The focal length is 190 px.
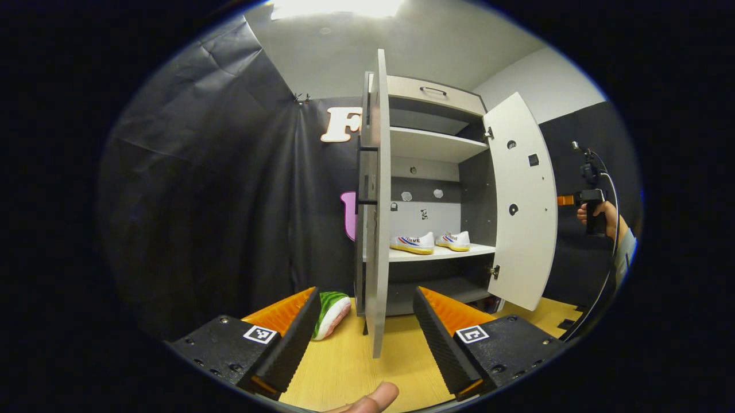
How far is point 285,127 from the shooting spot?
87.1cm

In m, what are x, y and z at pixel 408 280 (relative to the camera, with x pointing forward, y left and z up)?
(0.703, -0.176, -0.346)

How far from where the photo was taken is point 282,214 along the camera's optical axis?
86.7cm

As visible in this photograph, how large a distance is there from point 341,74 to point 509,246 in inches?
62.99

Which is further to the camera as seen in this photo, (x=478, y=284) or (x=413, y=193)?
(x=413, y=193)

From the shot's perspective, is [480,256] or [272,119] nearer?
[480,256]

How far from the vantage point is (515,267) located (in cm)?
39.0

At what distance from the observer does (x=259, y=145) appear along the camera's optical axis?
644 mm

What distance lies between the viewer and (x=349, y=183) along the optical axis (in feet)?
3.179

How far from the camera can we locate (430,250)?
500mm

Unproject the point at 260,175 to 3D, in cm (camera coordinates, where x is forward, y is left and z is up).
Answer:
(68.7, 45.9, 16.1)

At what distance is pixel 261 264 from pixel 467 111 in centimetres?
111.1

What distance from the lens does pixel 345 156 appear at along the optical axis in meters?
0.974

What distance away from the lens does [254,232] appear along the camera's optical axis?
656 millimetres

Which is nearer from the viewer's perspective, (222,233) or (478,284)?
(222,233)

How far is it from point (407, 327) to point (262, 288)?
620mm

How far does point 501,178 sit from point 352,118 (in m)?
0.898
